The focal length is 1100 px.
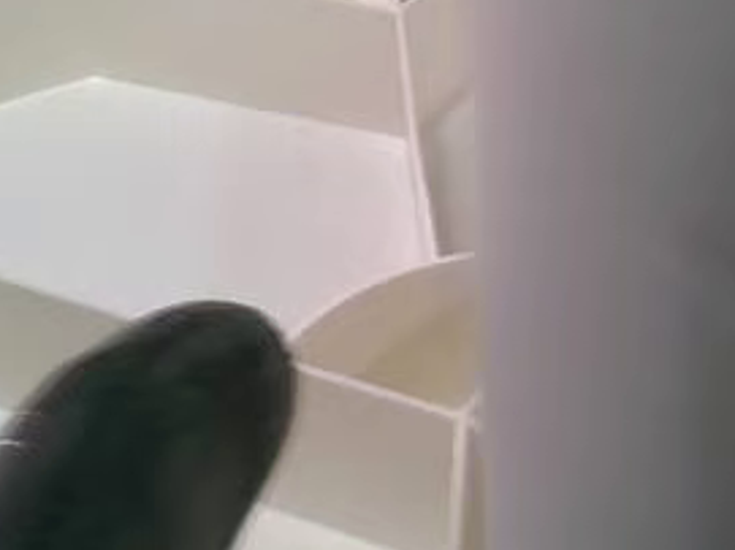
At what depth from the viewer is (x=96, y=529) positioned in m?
0.068

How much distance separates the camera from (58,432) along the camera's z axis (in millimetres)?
75

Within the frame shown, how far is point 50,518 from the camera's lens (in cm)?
6.8

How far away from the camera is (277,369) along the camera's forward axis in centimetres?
9.3
